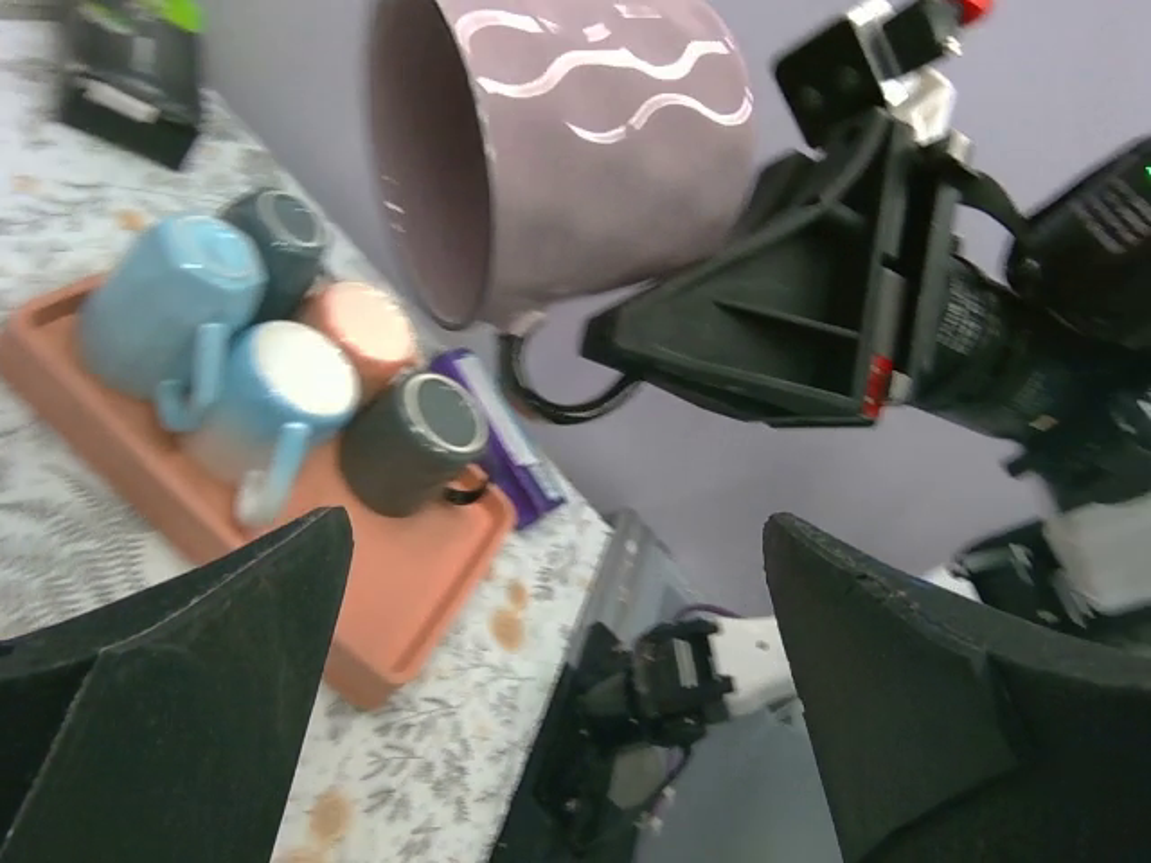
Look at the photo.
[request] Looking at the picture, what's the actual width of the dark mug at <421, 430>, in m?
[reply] 0.12 meters
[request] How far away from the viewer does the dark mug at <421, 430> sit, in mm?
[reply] 506 millimeters
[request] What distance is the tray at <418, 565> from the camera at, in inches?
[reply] 22 inches
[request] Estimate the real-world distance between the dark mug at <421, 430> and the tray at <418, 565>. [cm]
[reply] 12 centimeters
